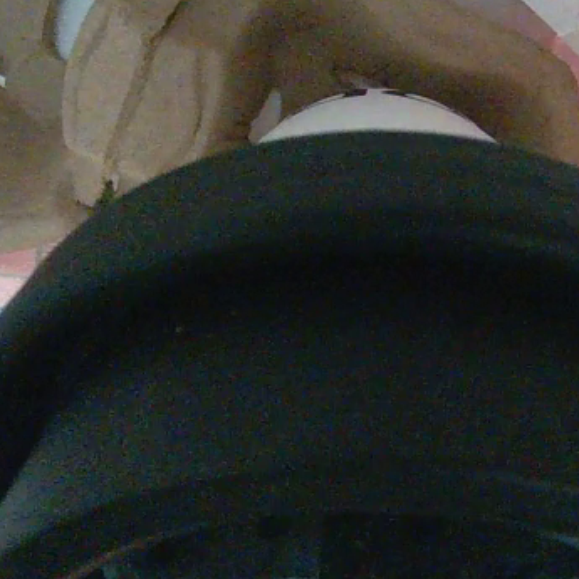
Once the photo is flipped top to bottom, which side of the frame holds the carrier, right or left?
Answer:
Left.
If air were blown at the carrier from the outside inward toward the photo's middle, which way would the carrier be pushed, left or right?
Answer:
Right.
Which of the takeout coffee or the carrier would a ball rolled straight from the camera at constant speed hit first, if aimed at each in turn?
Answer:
The takeout coffee.
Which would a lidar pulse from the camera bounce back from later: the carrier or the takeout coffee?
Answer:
The carrier.
